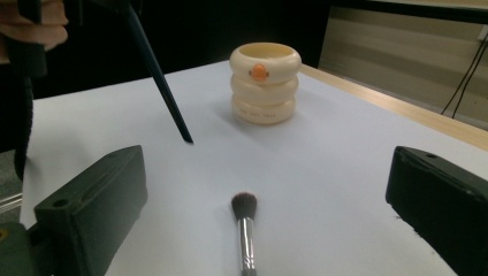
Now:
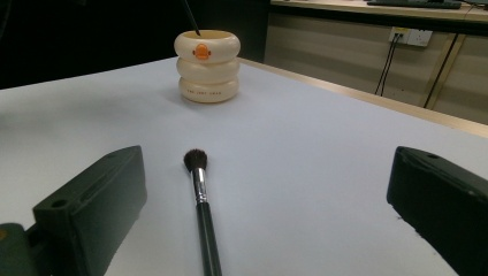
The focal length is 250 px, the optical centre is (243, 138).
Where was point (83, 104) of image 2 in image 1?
[138, 116]
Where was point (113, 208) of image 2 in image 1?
on the gripper
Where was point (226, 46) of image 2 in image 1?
[285, 66]
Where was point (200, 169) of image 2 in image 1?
[249, 219]
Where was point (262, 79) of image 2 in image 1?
[321, 95]
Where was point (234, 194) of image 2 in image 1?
[285, 257]
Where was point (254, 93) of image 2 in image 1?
[312, 114]
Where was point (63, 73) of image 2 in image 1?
[124, 70]
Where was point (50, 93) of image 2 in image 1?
[109, 101]
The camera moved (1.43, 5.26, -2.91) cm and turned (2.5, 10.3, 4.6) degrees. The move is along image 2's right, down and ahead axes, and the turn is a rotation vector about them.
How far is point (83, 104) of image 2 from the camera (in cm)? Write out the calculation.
Match in image 1: (138, 116)
Lens distortion: small
With the camera's turn undone = (138, 116) rotated by (-2.5, -10.3, -4.6) degrees = (79, 137)
Parallax in y = 137 - 104 = 33 px
Pixels from centre = 137 - 138 = -1 px
Depth = (focal length × move down - pixels from centre × move ahead) / parallax = (250 × 5.26 - (-1) × (-2.91)) / 33 = (1315 - 2.91) / 33 = 1312.09 / 33 = 39.8 cm
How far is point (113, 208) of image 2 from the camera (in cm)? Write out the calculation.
Match in image 1: it moves with the camera, so can't triangulate
Depth by eye ≈ 6.9 cm
